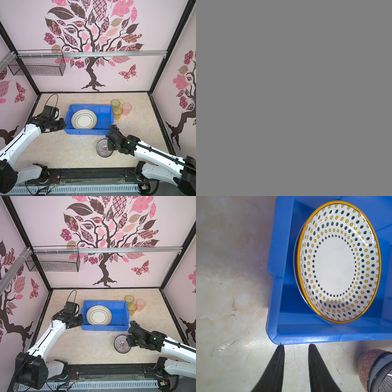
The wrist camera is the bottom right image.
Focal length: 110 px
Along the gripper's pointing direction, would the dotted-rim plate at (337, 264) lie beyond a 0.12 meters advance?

yes

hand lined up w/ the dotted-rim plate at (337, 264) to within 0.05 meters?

no

